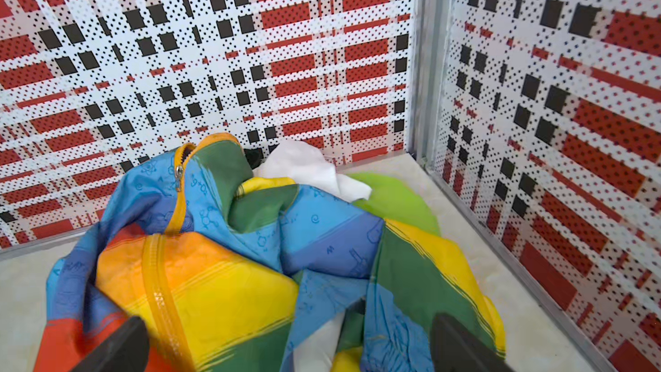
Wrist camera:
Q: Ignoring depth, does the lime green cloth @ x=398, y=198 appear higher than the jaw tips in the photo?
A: yes
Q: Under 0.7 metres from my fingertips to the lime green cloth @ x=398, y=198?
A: yes
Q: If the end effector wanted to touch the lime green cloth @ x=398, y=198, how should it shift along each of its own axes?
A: right: 0.133 metres, down: 0.115 metres and forward: 0.246 metres
